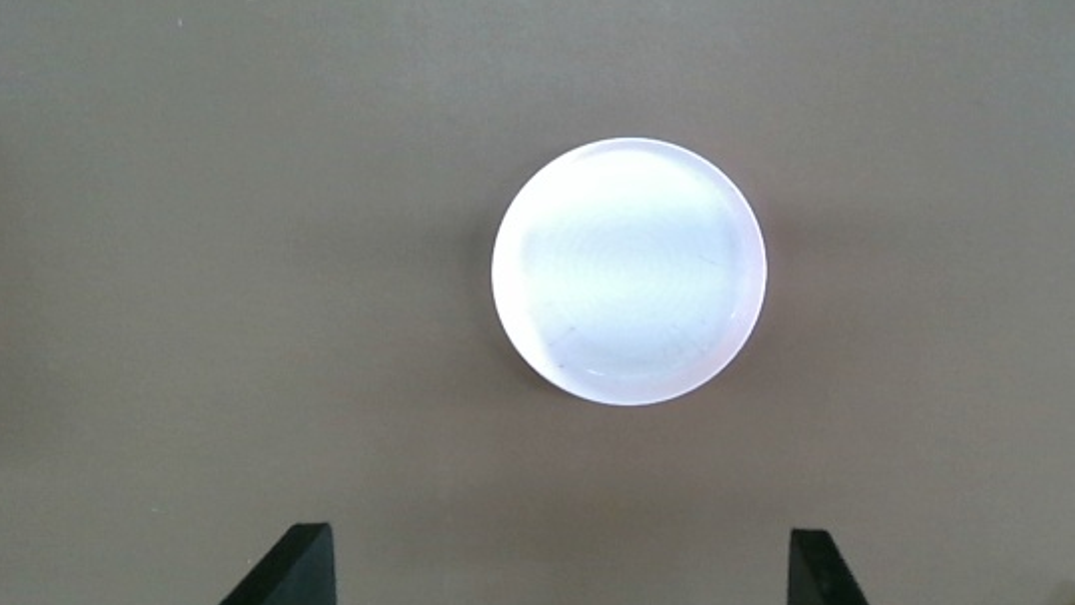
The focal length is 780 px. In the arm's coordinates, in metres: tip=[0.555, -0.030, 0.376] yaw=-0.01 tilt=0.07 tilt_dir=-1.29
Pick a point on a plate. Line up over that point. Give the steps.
Plate: at (630, 252)
Where the gripper would land: (588, 254)
Error right in the picture ~ 0.029 m
Error up in the picture ~ 0.001 m
Picture right, in the arm's axes = (cos(yaw), sin(yaw)) = (cos(-0.01), sin(-0.01)) = (1.000, -0.010)
Picture up, in the arm's axes = (-sin(yaw), cos(yaw)) = (0.010, 1.000)
Move = error right * picture right + error up * picture up = 0.029 * (1.000, -0.010) + 0.001 * (0.010, 1.000) = (0.029, 0.001) m
New position = tip + move = (0.555, -0.030) + (0.029, 0.001) = (0.584, -0.029) m
Length of the move = sqrt(0.029**2 + 0.001**2) = 0.029 m
Lined up already (within 0.02 m)? 0.029 >= 0.02, so no
